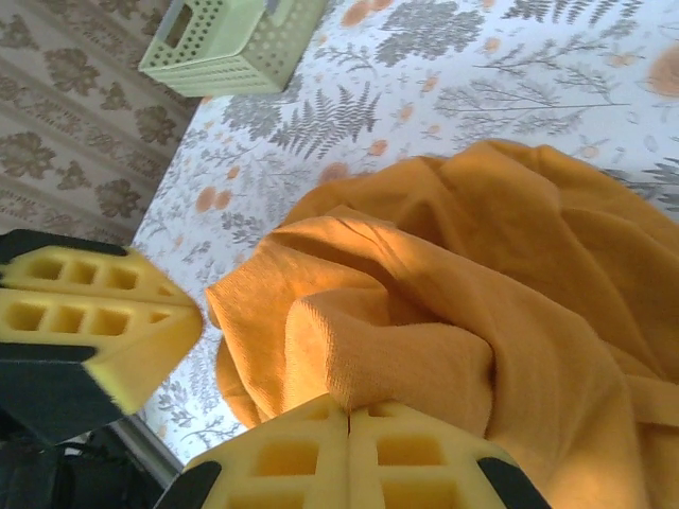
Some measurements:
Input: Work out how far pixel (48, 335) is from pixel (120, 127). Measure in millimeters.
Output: 645 millimeters
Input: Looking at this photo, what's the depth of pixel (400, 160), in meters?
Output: 0.385 meters
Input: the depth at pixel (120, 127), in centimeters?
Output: 66.4 centimeters
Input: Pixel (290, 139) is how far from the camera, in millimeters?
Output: 495 millimeters
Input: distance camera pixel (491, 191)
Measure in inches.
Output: 10.8 inches
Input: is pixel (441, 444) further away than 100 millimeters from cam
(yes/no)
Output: No
